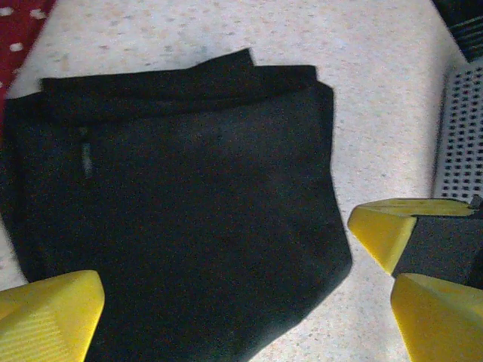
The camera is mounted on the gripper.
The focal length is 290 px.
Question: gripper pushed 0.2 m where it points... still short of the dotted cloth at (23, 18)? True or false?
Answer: False.

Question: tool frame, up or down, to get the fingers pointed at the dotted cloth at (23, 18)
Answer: Up.

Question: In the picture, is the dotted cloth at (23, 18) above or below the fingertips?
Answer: Above.

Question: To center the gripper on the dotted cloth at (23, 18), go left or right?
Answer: Left.

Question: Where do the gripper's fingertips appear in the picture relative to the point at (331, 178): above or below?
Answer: Below.

